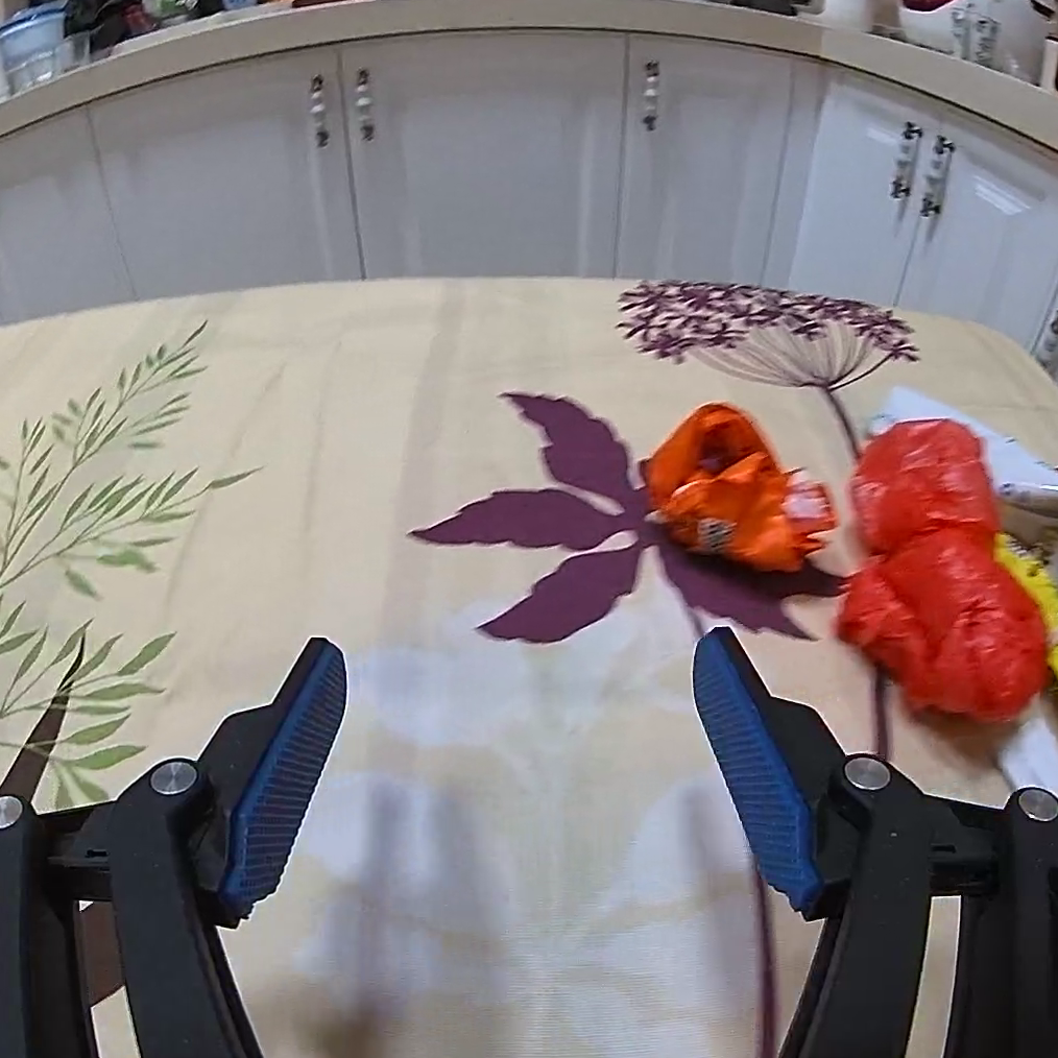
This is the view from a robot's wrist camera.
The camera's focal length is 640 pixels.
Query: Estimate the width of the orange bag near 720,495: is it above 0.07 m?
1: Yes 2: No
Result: 2
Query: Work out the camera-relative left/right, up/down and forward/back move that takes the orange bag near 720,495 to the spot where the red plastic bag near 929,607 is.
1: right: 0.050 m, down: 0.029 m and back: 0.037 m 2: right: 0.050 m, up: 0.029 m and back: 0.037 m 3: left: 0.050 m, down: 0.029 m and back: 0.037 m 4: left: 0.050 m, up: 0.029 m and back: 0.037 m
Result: 1
